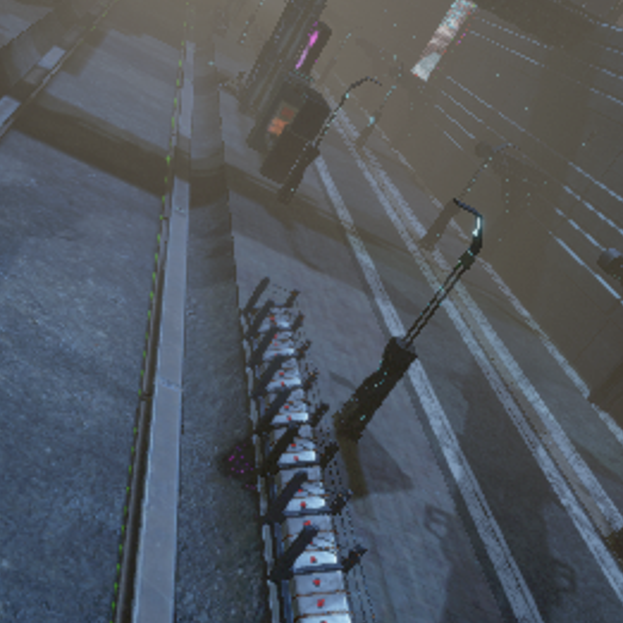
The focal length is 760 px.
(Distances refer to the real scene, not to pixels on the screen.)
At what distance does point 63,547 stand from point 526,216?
1215 inches

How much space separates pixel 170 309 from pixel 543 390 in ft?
46.9

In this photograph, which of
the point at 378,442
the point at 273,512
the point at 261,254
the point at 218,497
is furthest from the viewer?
the point at 261,254

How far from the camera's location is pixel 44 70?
29365 millimetres

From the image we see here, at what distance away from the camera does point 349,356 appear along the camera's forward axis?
21.3m

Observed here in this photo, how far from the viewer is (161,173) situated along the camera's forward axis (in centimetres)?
2882

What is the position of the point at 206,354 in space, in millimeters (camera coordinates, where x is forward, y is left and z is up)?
(18698, 2655, -992)

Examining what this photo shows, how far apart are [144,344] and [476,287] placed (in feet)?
64.3

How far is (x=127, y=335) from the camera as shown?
1802 cm

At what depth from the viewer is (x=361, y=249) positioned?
3030 cm

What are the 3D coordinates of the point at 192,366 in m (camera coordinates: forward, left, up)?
(18.19, 2.93, -1.25)

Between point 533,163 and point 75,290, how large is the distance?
90.9 ft

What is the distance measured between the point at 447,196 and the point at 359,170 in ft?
21.4

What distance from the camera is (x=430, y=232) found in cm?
3498

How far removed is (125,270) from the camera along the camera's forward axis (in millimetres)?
20611

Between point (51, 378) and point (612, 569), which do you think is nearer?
point (51, 378)

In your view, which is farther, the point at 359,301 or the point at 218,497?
the point at 359,301

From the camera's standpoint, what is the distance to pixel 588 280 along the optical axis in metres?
32.8

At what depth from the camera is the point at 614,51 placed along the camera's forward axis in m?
37.5

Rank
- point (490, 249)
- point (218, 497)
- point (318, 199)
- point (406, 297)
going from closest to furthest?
point (218, 497)
point (406, 297)
point (318, 199)
point (490, 249)

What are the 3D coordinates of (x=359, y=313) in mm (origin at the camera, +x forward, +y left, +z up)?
(24345, -1284, 38)

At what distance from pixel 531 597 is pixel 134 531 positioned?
815cm
